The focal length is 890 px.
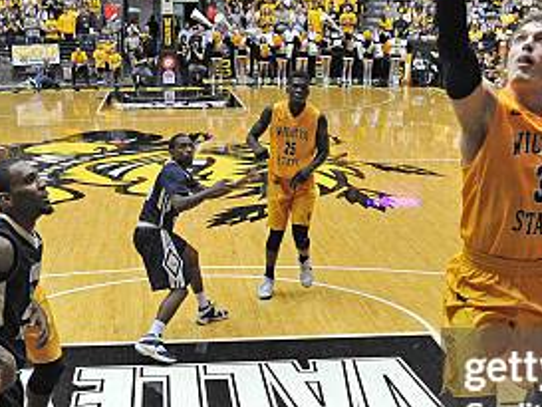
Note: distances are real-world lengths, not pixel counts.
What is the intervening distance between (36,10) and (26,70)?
2.19 m

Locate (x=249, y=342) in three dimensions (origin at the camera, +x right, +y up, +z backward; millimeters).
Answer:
(-159, -1034, -6604)

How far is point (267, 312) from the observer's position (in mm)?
7299

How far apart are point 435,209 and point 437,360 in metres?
4.82

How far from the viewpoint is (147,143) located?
15.4 m

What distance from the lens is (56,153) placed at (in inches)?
575

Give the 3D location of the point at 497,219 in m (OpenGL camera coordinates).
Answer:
(0.85, -0.06, -3.28)

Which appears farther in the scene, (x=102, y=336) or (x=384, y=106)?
(x=384, y=106)

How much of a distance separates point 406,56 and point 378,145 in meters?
11.2

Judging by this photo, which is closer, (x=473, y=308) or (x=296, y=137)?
(x=473, y=308)

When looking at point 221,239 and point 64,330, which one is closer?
point 64,330

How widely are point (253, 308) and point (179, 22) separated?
1994 cm

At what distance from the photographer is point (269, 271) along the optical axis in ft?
25.3

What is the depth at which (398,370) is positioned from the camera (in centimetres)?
604

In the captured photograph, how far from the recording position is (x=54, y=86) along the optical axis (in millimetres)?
24923

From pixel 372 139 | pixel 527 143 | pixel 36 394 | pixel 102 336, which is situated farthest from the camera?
pixel 372 139

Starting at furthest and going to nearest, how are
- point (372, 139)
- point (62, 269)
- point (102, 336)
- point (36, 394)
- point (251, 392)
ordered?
point (372, 139) → point (62, 269) → point (102, 336) → point (251, 392) → point (36, 394)

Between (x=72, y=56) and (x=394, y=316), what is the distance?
65.8ft

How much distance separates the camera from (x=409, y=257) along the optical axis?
884 centimetres

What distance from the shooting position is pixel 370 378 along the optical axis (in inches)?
233

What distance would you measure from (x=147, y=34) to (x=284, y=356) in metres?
20.7

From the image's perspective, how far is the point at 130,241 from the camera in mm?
9513

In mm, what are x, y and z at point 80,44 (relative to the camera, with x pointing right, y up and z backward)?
(-5309, 4432, -25648)
